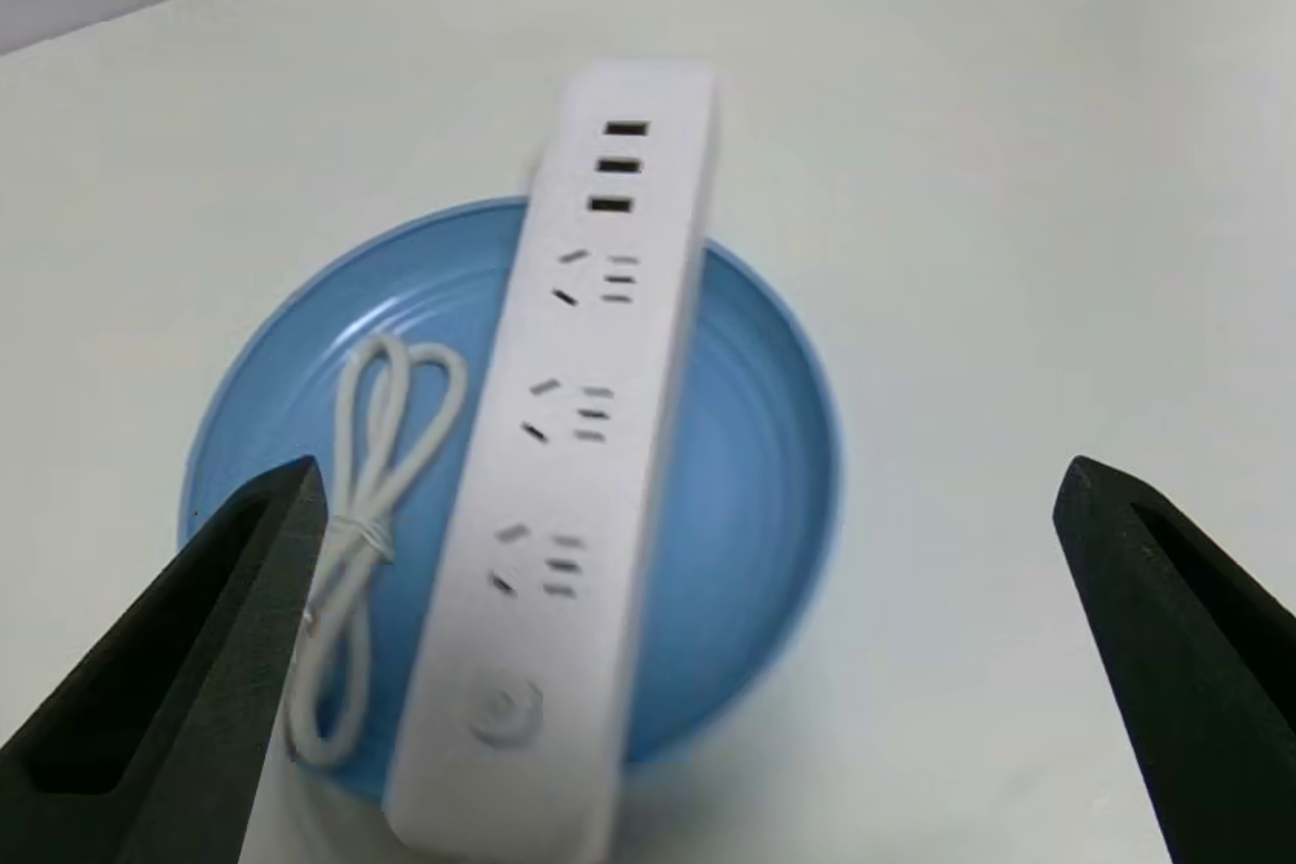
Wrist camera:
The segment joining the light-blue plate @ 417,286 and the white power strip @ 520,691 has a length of 0.176 meters.
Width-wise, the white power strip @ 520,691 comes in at 0.050 meters.
